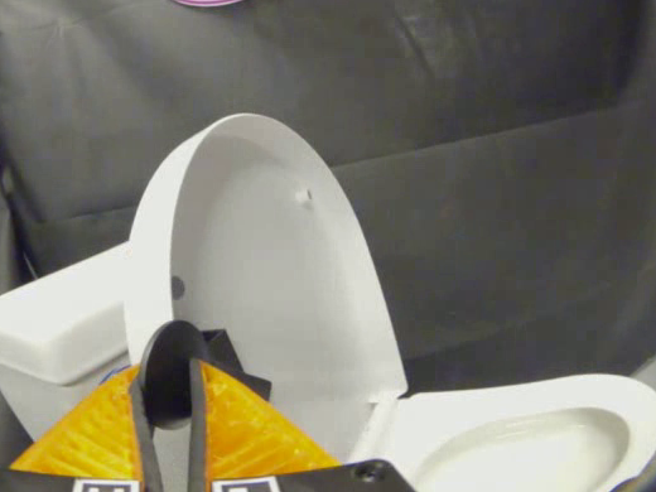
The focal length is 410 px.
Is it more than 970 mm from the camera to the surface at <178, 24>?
No
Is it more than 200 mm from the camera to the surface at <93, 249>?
Yes
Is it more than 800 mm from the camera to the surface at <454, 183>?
No
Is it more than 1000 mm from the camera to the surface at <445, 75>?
No
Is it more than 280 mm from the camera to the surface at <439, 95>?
Yes
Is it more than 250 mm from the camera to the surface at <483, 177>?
Yes
